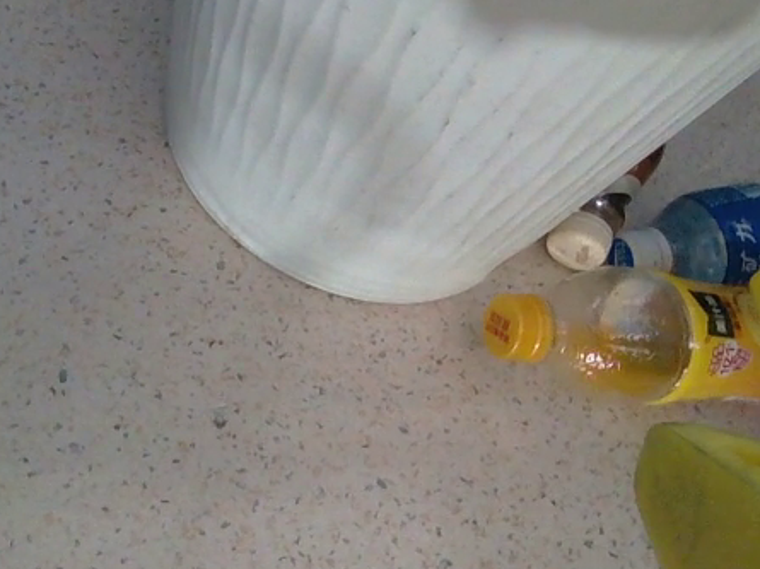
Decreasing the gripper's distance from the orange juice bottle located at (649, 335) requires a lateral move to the right.
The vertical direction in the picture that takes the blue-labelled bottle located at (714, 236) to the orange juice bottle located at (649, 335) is down.
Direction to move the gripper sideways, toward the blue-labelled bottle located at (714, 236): right.
